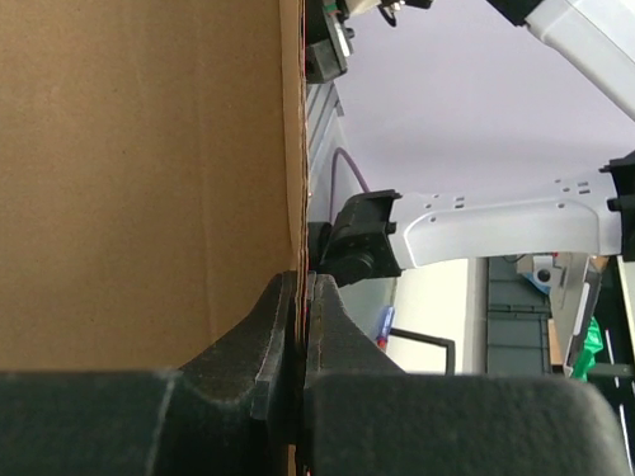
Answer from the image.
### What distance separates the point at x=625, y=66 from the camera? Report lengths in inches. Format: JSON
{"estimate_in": 12.3}

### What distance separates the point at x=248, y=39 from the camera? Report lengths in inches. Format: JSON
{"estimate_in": 5.7}

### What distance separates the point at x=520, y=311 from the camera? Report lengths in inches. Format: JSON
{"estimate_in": 90.5}

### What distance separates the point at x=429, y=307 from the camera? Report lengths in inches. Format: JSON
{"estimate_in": 90.2}

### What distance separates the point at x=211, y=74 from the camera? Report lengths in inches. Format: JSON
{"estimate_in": 5.7}

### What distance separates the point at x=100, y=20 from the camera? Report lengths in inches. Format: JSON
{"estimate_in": 5.6}

